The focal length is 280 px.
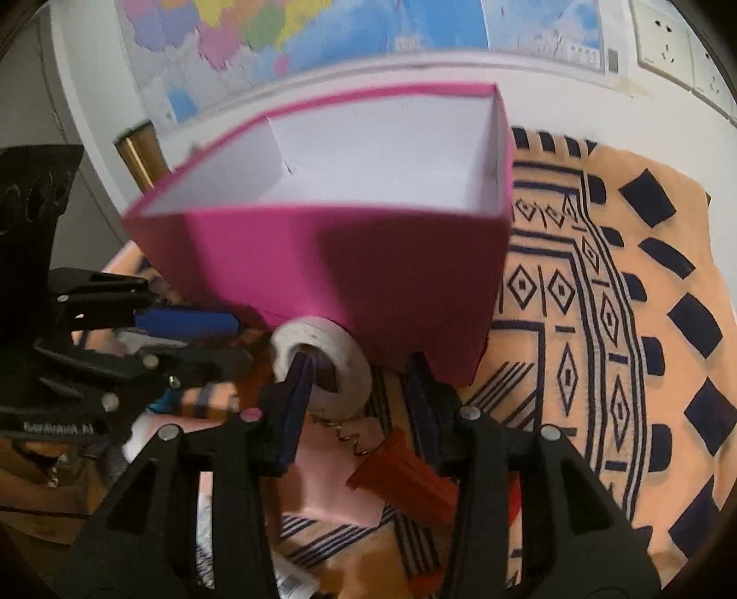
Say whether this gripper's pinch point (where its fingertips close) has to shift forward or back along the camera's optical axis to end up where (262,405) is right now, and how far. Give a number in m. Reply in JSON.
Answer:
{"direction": "back", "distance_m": 0.047}

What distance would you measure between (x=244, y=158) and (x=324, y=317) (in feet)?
0.891

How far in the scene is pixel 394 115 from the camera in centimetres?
25.3

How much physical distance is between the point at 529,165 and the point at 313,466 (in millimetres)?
313

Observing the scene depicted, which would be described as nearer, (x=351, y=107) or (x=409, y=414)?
(x=409, y=414)

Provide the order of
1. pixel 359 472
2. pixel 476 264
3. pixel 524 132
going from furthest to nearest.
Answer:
pixel 524 132 > pixel 359 472 > pixel 476 264

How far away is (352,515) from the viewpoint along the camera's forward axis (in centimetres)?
9.9

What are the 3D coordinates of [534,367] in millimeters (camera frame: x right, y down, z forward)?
(102, 45, 138)

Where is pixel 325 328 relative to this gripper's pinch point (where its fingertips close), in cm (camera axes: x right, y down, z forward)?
(-1.7, -1.9, 0.3)

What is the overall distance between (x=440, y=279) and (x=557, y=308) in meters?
0.133

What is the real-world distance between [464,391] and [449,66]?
310 millimetres

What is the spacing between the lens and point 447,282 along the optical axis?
0.278 feet

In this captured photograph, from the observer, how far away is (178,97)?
0.397m

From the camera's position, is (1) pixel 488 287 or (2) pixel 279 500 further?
(2) pixel 279 500

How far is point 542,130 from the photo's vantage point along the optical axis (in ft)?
0.732

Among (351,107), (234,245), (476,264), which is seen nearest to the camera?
(476,264)

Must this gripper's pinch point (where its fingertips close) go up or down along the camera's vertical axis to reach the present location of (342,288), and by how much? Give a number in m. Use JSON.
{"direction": "up", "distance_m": 0.037}

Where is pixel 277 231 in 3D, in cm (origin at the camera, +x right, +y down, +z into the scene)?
(-3.0, -2.2, 10.1)

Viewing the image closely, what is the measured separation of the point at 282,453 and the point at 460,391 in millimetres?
109

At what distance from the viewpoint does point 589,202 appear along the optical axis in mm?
214

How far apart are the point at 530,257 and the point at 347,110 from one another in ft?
0.781

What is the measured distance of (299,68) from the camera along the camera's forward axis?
11.43 inches

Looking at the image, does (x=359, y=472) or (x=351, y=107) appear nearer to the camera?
(x=359, y=472)

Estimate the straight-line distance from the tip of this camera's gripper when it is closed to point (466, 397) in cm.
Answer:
6.3

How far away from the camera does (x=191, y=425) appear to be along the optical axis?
133mm

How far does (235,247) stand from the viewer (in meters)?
0.122

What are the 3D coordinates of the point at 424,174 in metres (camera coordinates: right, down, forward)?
(0.072, -0.127, 0.288)
